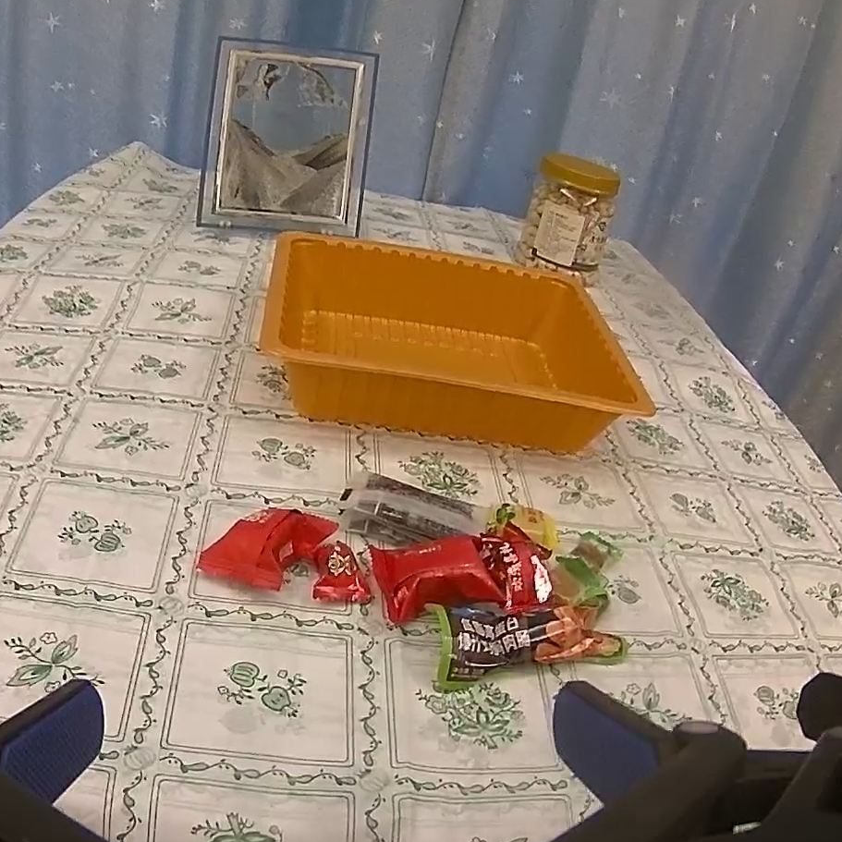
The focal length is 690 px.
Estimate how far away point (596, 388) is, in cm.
49.9
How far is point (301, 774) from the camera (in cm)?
28.6
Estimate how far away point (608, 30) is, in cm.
74.0
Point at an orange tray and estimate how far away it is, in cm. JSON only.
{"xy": [381, 333], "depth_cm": 57.8}
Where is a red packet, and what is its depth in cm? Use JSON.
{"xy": [339, 582], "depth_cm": 35.6}
